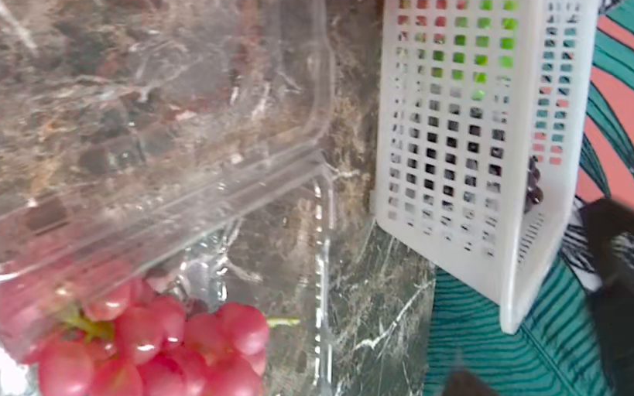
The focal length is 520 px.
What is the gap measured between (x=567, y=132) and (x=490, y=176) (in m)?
0.236

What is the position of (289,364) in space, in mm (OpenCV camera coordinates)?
(-23, 101, 373)

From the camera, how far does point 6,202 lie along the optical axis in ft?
0.530

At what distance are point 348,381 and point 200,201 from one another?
26.4 cm

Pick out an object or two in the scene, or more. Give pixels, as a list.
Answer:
- open clear container [131,15]

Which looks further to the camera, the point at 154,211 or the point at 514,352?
the point at 514,352

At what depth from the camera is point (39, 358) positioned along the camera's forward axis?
162mm

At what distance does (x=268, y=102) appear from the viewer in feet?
0.954

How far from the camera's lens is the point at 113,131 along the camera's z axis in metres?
0.197

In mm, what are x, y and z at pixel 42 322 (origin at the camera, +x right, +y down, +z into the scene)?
(-91, 40, 166)

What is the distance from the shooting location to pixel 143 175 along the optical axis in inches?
8.55

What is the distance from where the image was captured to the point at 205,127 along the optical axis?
0.247m

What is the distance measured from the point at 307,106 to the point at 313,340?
0.522 ft

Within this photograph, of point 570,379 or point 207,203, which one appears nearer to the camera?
point 207,203

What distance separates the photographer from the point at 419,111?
38.4cm

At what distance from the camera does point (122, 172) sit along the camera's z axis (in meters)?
0.206

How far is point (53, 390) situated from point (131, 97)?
10.4 cm

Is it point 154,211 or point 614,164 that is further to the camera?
point 614,164
